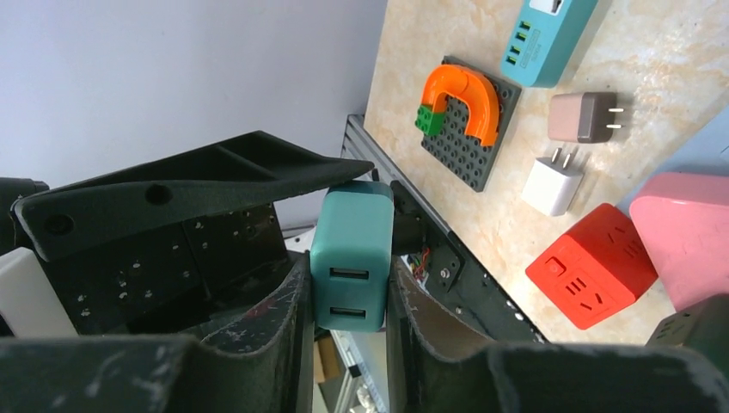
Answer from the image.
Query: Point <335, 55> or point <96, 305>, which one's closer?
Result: Point <96, 305>
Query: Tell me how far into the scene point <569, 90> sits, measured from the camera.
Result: 34cm
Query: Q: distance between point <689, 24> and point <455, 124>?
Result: 24cm
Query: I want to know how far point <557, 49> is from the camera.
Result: 32cm
